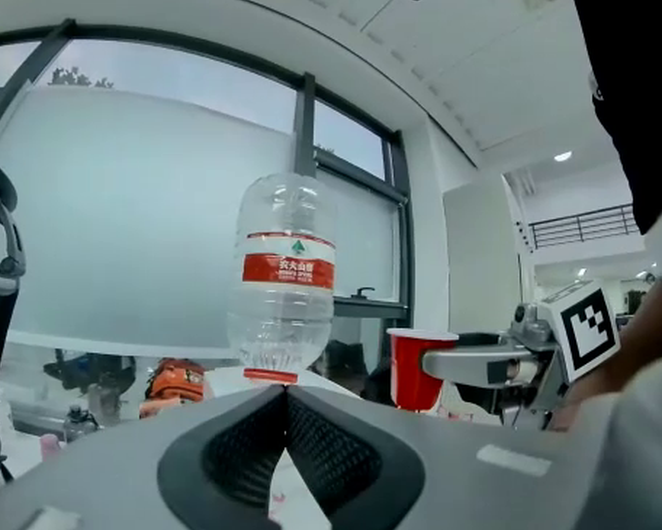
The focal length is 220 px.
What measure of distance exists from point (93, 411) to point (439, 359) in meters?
1.18

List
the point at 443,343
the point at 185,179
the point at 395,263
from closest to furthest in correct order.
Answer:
the point at 443,343
the point at 185,179
the point at 395,263

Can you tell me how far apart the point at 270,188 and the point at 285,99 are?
1181mm

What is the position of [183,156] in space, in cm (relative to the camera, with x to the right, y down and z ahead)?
(-61.4, -49.8, 77.6)

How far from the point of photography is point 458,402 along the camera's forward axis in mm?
1036

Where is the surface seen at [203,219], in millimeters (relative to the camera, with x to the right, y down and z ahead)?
(-516, -199, 807)

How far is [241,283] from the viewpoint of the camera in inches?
15.18

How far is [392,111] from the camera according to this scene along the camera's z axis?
1600mm

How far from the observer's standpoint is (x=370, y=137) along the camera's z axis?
1.72 m

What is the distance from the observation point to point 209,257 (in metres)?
0.81

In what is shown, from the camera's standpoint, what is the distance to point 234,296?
390 millimetres

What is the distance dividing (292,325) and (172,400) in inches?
20.31

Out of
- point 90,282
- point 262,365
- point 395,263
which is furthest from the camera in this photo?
point 395,263

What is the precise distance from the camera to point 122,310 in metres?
0.56

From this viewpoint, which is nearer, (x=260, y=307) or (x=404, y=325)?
(x=260, y=307)

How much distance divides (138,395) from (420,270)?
5.634 ft

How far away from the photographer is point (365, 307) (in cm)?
124.9

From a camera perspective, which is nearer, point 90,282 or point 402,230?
point 90,282

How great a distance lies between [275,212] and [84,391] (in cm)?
104.5

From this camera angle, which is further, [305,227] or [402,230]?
[402,230]

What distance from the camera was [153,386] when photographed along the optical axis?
51.8 centimetres

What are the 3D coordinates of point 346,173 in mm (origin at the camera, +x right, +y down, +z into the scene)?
(100, -531, 1265)

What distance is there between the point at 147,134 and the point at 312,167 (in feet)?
2.67
